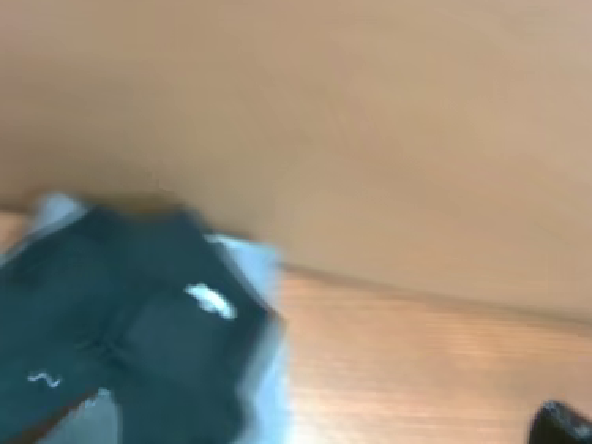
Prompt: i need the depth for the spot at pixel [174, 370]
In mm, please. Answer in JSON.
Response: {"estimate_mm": 346}

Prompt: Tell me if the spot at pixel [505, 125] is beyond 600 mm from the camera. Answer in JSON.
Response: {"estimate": false}

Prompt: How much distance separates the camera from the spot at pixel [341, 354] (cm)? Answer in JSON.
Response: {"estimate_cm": 55.8}

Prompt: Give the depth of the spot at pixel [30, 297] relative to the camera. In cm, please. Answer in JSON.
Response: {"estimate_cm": 31.3}

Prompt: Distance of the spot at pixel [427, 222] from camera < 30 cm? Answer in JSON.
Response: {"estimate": false}

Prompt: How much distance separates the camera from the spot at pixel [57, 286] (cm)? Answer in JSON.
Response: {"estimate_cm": 32.2}

